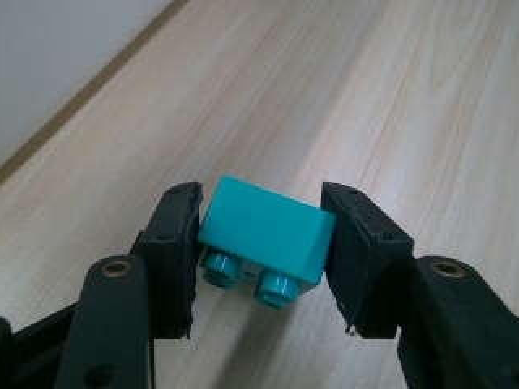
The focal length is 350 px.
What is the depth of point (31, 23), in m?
0.10
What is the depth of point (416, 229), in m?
0.14
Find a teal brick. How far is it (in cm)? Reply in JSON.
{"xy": [265, 235], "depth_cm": 8.7}
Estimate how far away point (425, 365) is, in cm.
6.4
